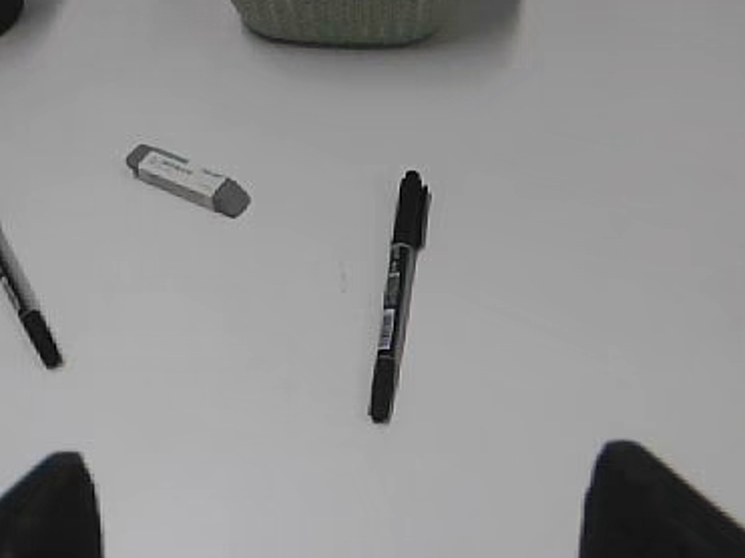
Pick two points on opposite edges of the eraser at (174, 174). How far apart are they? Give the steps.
Actual size ≈ 6.5 cm
Edges: (130, 155), (248, 206)
Size in the image = √((248 − 130)² + (206 − 155)²) = 129 px
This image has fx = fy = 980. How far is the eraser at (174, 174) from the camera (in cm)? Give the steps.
Depth = focal length × actual size / size in the image = 980 × 6.5 / 129 = 49.4 cm
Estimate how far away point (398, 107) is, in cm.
51.7
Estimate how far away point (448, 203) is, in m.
0.475
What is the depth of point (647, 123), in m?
0.504
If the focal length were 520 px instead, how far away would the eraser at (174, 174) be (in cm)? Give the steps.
Depth = focal length × actual size / size in the image = 520 × 6.5 / 129 = 26.2 cm
